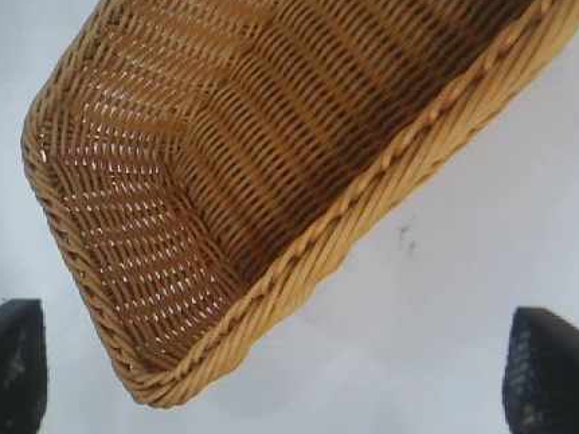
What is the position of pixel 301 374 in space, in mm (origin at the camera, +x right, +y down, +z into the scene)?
(6, 77, 345)

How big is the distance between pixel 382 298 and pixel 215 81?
0.153 meters

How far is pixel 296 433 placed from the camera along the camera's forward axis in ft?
1.129

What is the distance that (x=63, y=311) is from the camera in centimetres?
45.9

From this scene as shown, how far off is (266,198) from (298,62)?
7.2cm

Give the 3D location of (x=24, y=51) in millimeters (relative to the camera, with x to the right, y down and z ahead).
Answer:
(-196, -123, 504)

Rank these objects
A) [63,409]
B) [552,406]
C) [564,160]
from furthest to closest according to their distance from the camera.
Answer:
[63,409] > [564,160] > [552,406]

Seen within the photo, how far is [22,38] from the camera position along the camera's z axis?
508mm

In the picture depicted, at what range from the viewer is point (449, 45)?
0.995ft

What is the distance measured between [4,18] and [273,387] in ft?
1.185

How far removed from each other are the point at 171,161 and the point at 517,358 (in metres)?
0.304

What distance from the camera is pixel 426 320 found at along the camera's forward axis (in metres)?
0.308

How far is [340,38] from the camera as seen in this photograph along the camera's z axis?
0.337 meters

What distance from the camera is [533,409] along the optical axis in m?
0.114

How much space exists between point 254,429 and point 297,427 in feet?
0.089

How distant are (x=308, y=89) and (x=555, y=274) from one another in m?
0.146

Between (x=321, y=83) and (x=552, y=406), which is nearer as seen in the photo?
(x=552, y=406)

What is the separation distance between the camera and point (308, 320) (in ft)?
1.128

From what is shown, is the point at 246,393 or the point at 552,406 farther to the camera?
the point at 246,393

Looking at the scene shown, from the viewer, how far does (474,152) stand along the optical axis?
299 millimetres

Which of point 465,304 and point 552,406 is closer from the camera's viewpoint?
point 552,406

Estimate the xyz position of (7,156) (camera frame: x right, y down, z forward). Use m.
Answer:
(-0.209, -0.045, 0.509)

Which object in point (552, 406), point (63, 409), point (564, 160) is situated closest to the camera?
point (552, 406)
